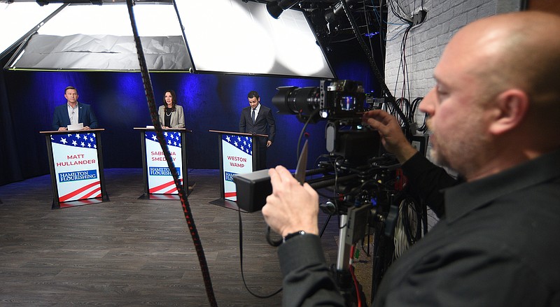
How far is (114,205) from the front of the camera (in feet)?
13.0

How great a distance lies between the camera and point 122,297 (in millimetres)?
2084

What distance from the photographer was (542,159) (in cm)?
53

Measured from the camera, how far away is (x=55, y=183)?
12.4 ft

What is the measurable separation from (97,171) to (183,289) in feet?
8.78

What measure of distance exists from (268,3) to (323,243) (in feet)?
9.28

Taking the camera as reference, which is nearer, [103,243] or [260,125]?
[103,243]

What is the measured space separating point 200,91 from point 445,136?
6.47 metres

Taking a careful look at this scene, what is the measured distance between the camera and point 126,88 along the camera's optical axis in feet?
21.4

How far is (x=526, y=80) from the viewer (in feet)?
1.62

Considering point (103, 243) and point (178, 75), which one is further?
point (178, 75)

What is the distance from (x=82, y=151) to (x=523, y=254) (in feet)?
14.8

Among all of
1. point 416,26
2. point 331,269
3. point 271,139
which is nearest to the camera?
point 331,269

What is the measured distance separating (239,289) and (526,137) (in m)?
2.10

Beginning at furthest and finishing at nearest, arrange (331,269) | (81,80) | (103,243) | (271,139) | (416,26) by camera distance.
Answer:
(81,80) → (271,139) → (103,243) → (416,26) → (331,269)

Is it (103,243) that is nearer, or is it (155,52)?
(103,243)

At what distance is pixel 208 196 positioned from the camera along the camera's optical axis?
4.51m

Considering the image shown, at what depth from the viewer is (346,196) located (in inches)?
42.5

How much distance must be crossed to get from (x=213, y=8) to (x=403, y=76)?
7.54ft

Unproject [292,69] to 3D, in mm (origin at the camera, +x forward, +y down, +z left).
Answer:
(3740, -1046, -152)

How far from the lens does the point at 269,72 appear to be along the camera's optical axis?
359 centimetres

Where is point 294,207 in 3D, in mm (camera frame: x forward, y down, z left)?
(729, 131, -35)

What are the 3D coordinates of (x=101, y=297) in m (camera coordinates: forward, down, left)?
(2.08, 1.00, 1.24)
